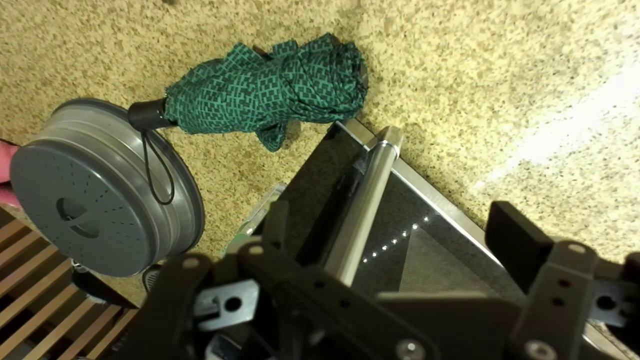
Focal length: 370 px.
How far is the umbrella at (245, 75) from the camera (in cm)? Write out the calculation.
True size ≈ 8.1 cm
Opposite edges: (241, 43), (252, 132)
Size in pixels = √((252 - 241)² + (132 - 43)²) = 90 px
Distance from the camera = focal length × true size / size in pixels = 370 × 8.1 / 90 = 33.3 cm
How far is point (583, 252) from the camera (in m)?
0.11
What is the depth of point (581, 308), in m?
0.08
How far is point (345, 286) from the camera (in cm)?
9.1
